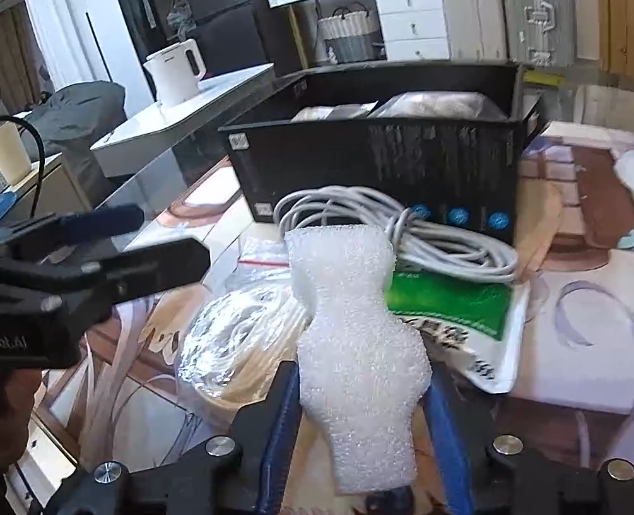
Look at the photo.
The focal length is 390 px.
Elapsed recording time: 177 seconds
Distance from camera to the box at <382, 157>: does it exceed 7.9 cm? Return JSON. -> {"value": true}
Give the depth of the spot at pixel <110, 187> relative to the camera. Answer in centimetres. Return JSON. -> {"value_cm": 164.8}
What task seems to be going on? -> A gripper seems to be picking up or moving a piece of foam.
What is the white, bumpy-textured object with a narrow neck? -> A piece of foam
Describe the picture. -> A gripper's jaws are around a white foam piece above a patterned table, with cables, a green and white packet and an open black box behind it.
Can you estimate how far the foam at <354, 340> is from the box at <382, 157>, in centimetres? Return JSON. -> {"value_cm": 11.1}
So how far is the green packet at <452, 302> from the spot at pixel <397, 233>, in centimetres? Return JSON. -> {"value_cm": 4.2}
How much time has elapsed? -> 177 seconds
